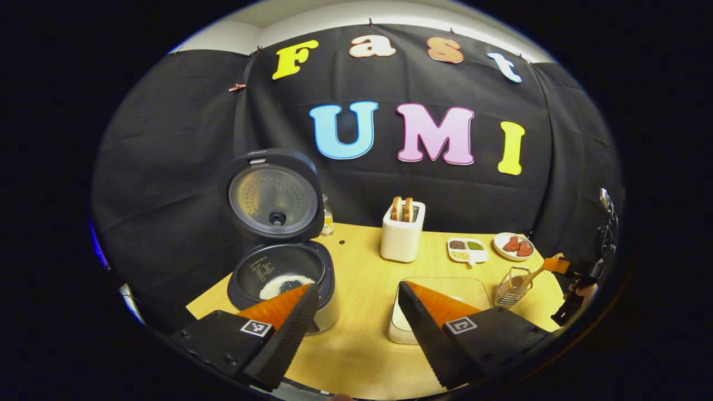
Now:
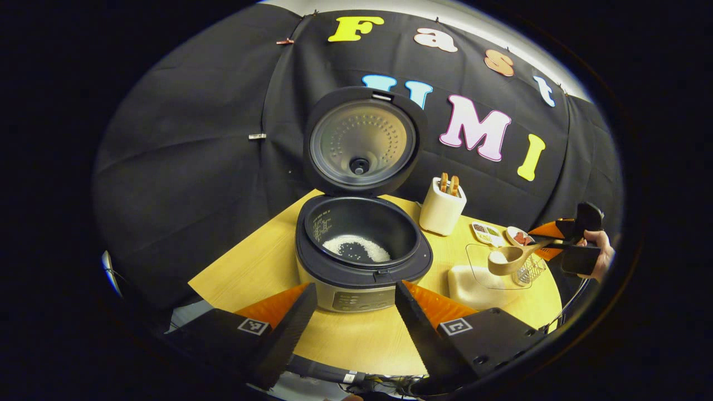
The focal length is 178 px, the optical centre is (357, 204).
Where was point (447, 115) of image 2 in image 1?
[399, 129]
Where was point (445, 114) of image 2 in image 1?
[398, 128]
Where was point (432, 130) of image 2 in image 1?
[389, 149]
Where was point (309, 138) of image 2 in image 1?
[230, 203]
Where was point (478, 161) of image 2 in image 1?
[447, 170]
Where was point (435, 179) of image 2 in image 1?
[391, 205]
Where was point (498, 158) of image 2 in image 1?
[469, 160]
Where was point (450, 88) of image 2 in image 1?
[397, 98]
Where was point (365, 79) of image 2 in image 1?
[312, 113]
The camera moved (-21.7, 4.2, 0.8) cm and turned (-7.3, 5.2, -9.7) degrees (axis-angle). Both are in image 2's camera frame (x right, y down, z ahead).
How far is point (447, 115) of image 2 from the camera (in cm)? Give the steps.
In image 1: (399, 129)
Lens distortion: too large to triangulate
Estimated depth ≈ 61.6 cm
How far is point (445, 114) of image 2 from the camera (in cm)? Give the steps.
In image 1: (398, 128)
Lens distortion: too large to triangulate
Estimated depth ≈ 61.6 cm
